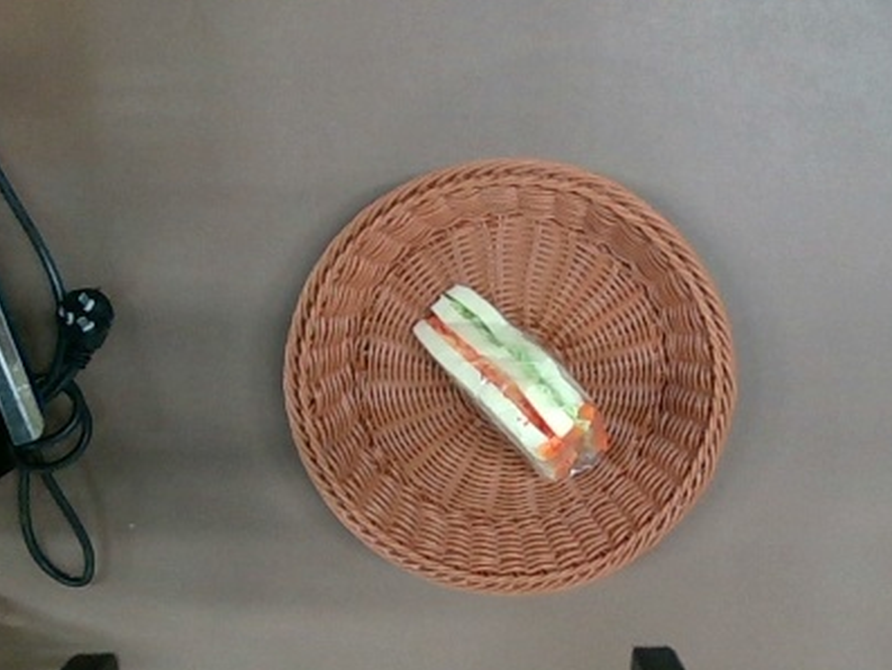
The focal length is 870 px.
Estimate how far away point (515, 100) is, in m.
0.575
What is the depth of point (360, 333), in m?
0.602
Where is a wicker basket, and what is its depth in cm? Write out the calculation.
Location: (562, 248)
Edges: (286, 376), (733, 376)
Apparent size = 733 - 286 = 447 px
Actual size ≈ 29.1 cm
Distance from the camera = focal length · actual size / apparent size = 870 · 29.1 / 447 = 56.6 cm
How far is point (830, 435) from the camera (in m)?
0.632
